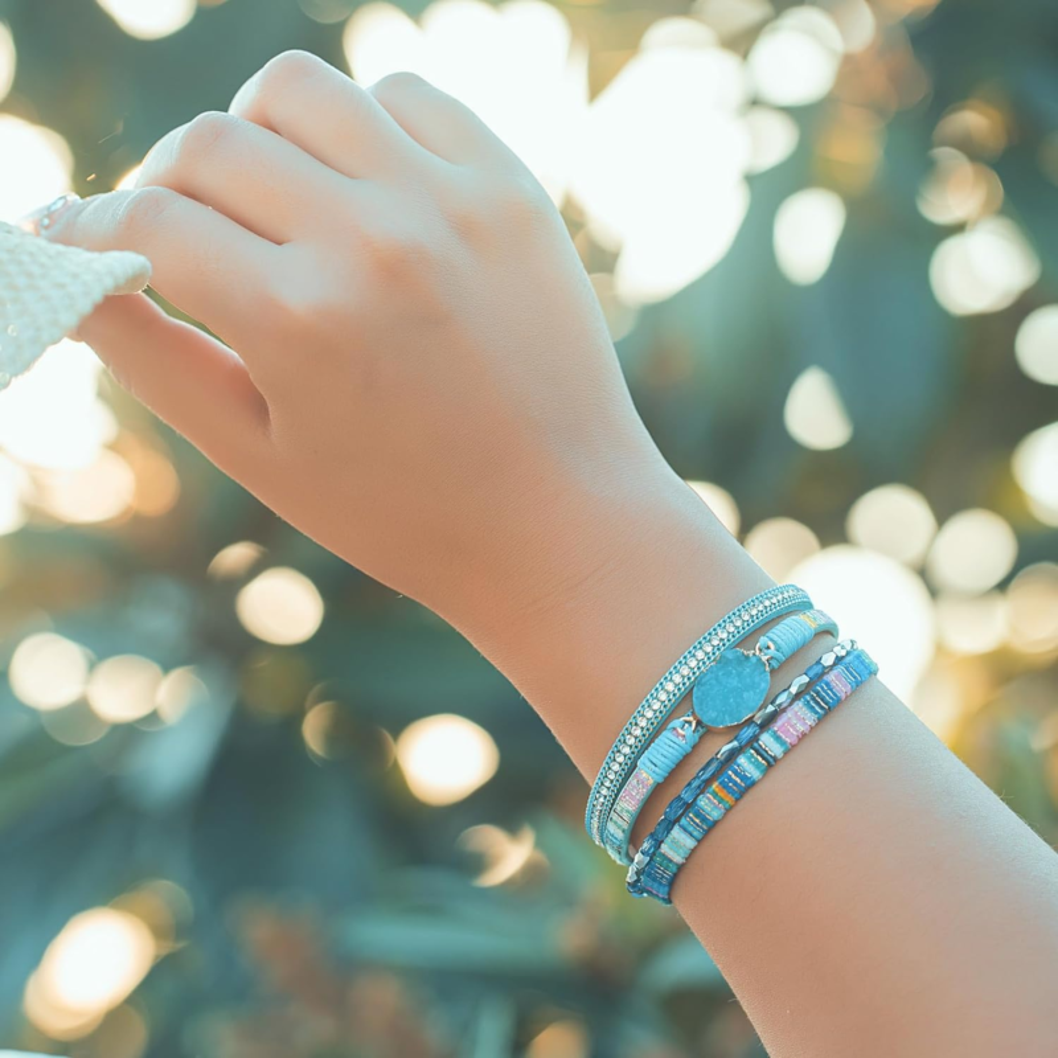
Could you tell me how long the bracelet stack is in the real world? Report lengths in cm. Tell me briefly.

Around 6.5 centimetres long.

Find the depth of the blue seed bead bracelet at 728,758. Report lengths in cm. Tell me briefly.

About 36.4 centimetres.

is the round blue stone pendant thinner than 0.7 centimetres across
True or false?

false

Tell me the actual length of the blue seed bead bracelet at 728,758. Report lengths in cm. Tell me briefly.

6.6 centimetres.

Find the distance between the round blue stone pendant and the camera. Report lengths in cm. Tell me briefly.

About 37.0 centimetres.

